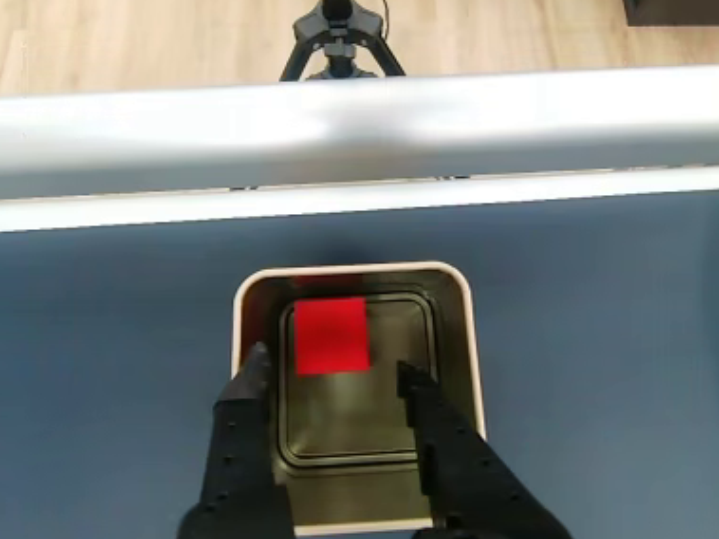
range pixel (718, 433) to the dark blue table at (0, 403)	35.1 cm
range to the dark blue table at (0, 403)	23.9 cm
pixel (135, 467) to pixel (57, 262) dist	11.1 cm
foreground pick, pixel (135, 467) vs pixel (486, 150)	pixel (486, 150)
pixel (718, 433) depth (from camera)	23.2 cm
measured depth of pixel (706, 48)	90.9 cm
